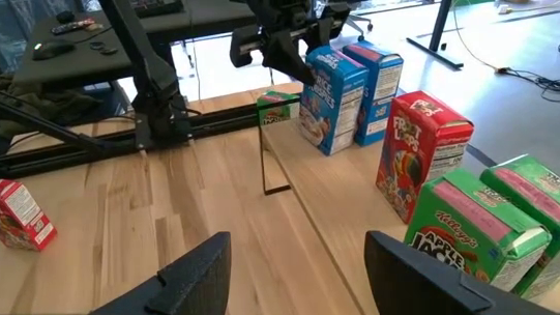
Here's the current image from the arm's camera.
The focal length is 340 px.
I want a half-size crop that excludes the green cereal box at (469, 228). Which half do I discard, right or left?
Right.
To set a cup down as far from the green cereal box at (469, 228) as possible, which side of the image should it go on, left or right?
Left.
